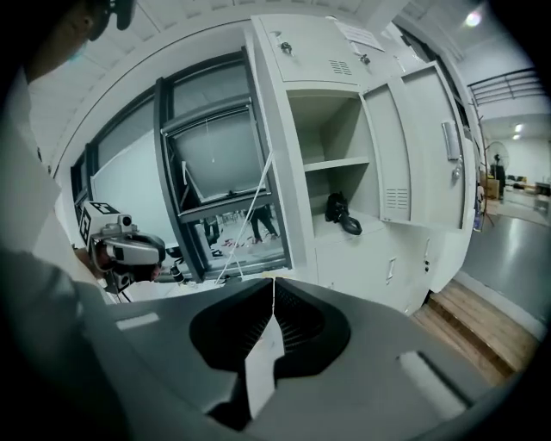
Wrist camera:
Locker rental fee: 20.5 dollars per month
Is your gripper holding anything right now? No, there doesn't appear to be any object held in my gripper.
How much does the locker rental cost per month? 20.5 dollars
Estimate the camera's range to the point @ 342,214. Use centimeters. approx. 38.6 cm
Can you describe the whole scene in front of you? I see a room with a light-coloured metal locker standing beside dark-framed windows. One locker door is open, showing shelves with a black object inside, and another gripper-like device with a black-and-white marker is on the left. On the right, the room opens out to a grey floor with a wooden step near the locker.
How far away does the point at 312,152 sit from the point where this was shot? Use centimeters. approx. 68.1 cm
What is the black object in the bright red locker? The locker is whitish, not red.
